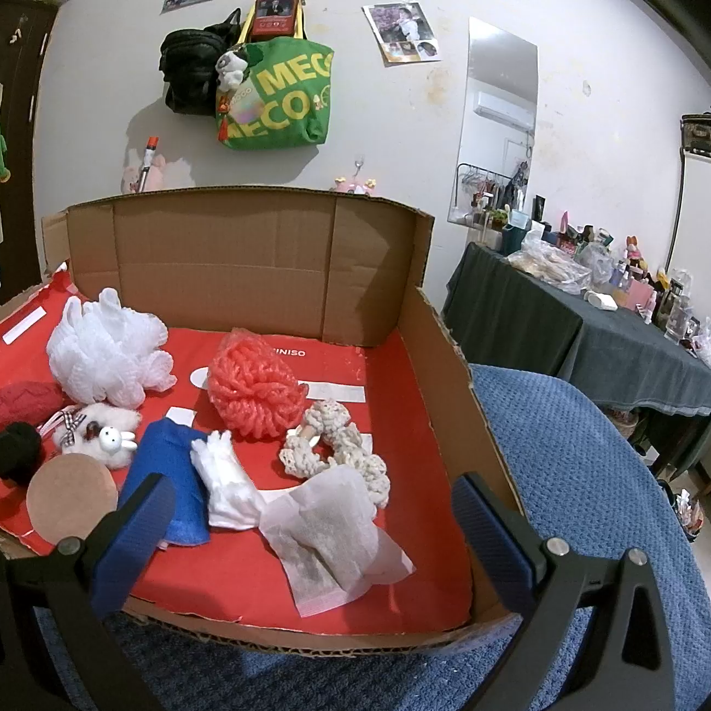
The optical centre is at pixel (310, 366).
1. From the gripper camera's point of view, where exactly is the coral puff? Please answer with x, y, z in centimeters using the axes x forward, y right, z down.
(18.9, -3.2, 0.4)
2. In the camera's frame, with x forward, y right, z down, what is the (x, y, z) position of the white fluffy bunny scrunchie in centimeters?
(17.5, -12.9, 3.0)
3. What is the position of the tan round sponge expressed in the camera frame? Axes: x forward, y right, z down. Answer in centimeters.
(13.2, -12.2, 5.8)
